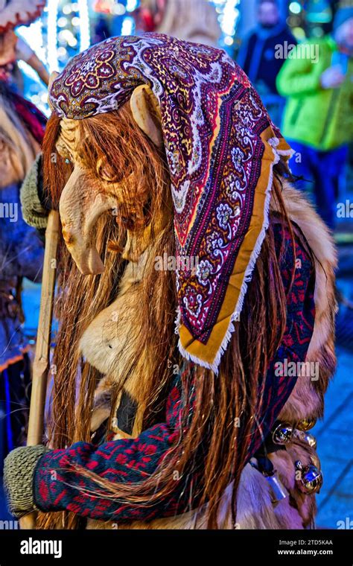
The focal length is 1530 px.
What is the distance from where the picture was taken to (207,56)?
311 centimetres

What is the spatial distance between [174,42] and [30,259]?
1.86m

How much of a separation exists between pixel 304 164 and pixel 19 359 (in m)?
1.10

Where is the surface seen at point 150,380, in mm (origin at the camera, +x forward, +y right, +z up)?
(3254, -56, -207)

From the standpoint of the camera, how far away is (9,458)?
10.9 feet

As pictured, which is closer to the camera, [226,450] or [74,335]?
[226,450]

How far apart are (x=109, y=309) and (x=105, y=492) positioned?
1.74 ft

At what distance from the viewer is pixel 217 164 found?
293 centimetres

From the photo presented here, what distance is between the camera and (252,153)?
3004 millimetres

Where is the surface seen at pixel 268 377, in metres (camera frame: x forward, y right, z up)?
(3.11, 0.19, -0.19)

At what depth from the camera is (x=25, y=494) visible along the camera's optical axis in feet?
10.6

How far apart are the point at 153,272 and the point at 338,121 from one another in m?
1.64

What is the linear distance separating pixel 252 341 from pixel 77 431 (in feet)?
2.25

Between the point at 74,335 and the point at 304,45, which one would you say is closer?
the point at 74,335

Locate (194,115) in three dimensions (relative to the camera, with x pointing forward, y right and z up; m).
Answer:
(2.91, 0.03, 0.32)

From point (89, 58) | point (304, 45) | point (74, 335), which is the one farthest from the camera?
point (304, 45)

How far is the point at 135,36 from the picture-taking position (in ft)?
10.0

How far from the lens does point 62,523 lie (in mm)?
3594

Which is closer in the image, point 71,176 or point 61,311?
point 71,176

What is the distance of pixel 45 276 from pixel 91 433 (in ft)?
1.36

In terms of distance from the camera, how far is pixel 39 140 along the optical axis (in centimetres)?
470

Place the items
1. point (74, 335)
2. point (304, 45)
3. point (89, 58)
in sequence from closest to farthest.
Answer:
point (89, 58), point (74, 335), point (304, 45)

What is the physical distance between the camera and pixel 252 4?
4.50 metres
